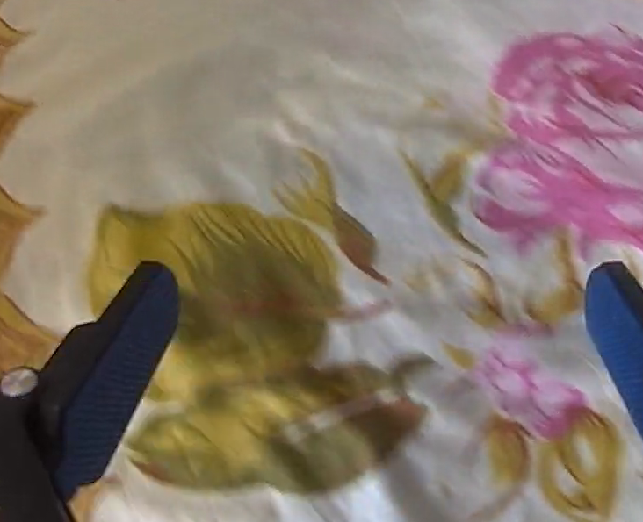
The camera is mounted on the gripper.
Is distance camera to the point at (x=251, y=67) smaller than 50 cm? Yep.
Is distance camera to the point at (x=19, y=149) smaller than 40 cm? Yep.
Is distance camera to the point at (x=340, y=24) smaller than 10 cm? Nope.
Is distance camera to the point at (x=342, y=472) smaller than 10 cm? Nope.
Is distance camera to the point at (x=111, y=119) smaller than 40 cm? Yep.
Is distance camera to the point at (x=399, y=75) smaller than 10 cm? Nope.
